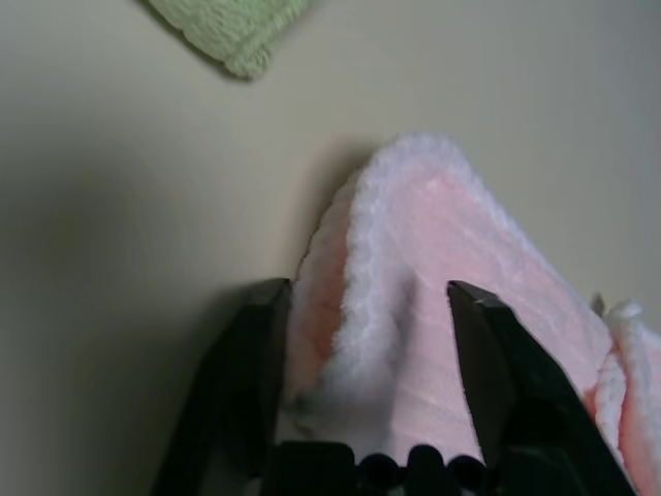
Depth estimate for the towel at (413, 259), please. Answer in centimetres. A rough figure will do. 13
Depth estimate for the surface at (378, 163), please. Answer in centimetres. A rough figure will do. 11
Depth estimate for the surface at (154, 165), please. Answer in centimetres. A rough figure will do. 10
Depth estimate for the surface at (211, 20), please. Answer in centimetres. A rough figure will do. 10
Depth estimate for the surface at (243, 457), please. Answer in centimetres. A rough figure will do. 7
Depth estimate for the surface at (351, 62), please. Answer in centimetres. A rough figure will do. 16
